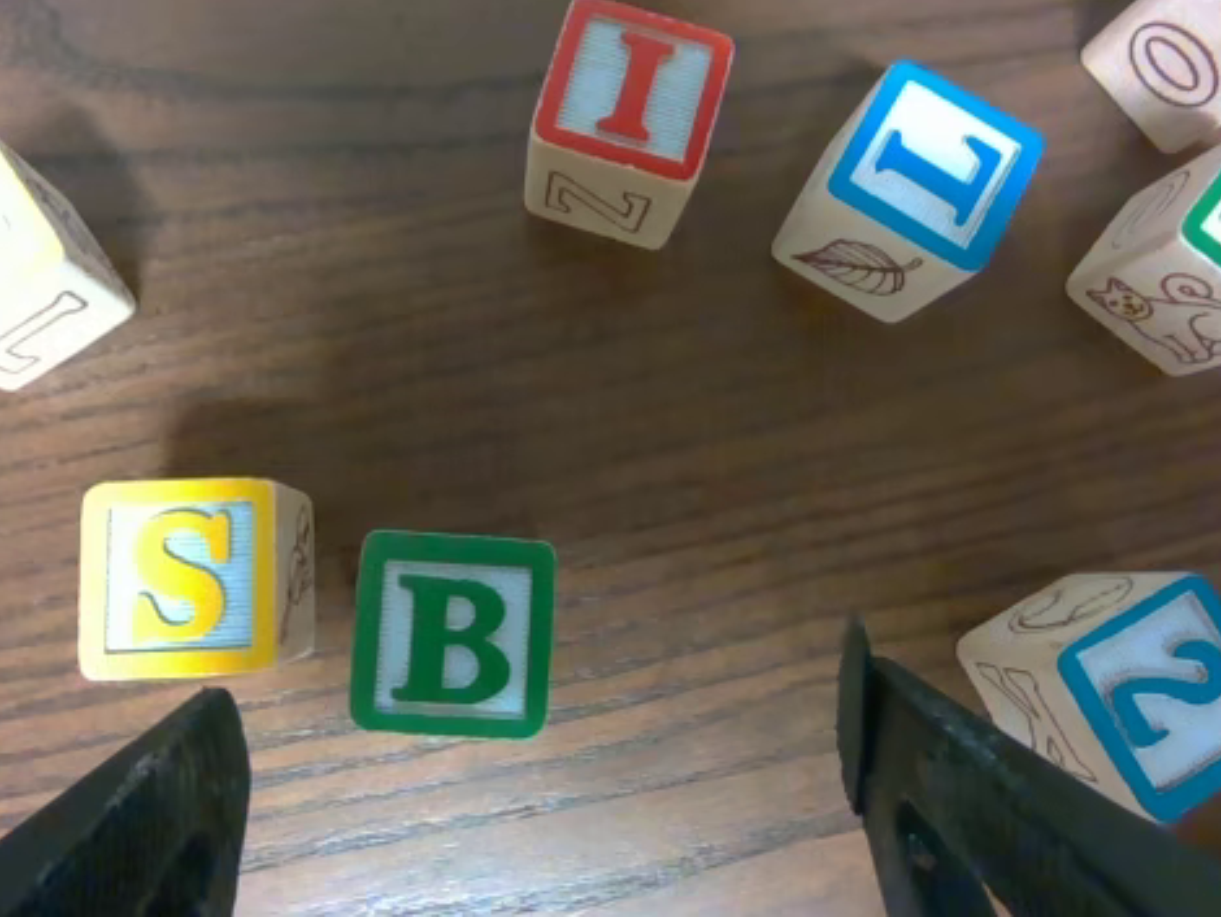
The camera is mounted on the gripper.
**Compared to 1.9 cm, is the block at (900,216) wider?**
Yes.

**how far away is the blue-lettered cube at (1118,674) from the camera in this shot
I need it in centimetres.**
13.1

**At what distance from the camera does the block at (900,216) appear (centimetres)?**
14.1

